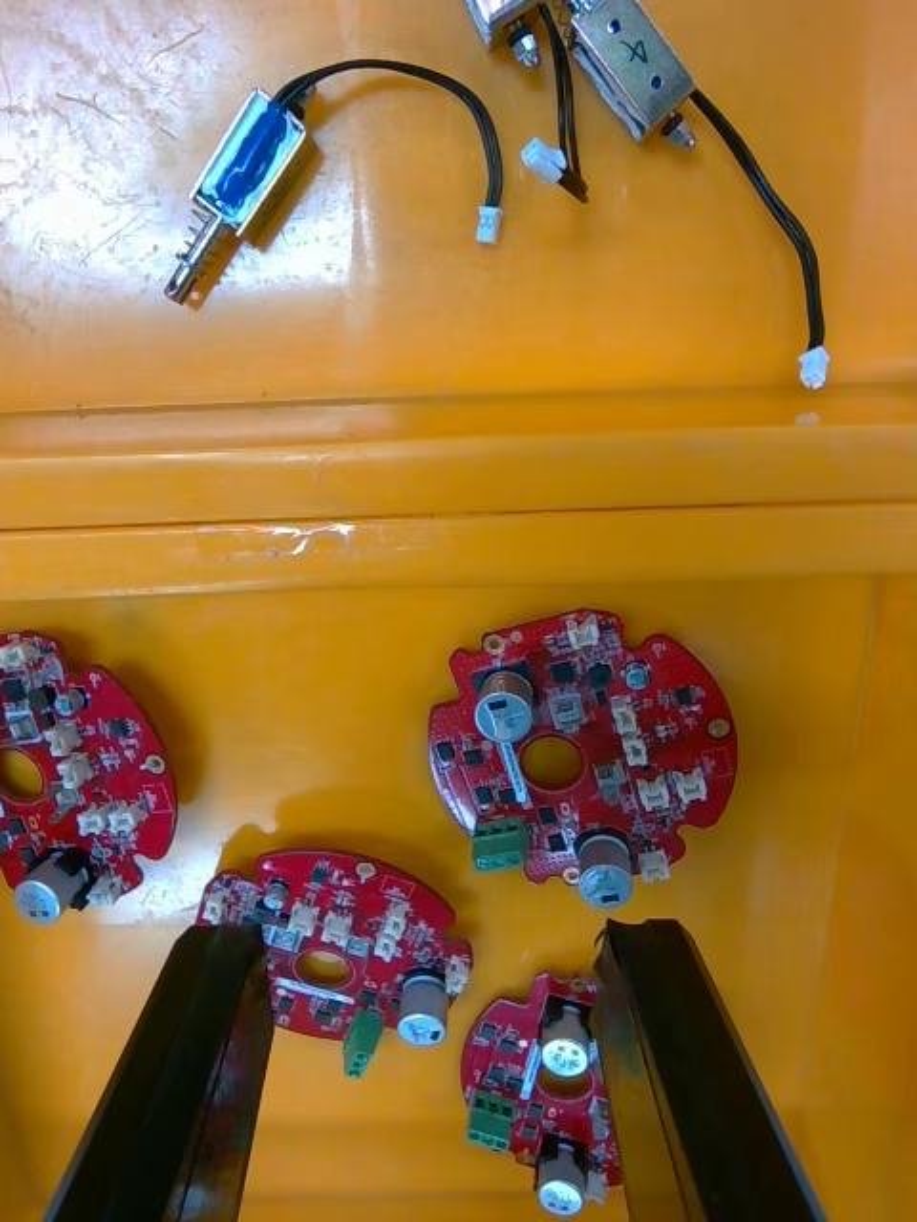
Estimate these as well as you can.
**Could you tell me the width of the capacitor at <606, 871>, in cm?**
1.4 centimetres

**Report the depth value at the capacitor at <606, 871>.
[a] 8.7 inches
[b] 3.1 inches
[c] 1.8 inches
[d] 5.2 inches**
a

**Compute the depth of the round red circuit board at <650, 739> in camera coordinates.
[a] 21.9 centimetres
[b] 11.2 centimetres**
a

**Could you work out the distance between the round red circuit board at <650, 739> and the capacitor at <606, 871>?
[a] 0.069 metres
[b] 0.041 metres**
b

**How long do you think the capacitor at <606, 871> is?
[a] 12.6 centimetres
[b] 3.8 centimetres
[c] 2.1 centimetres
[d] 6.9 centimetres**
c

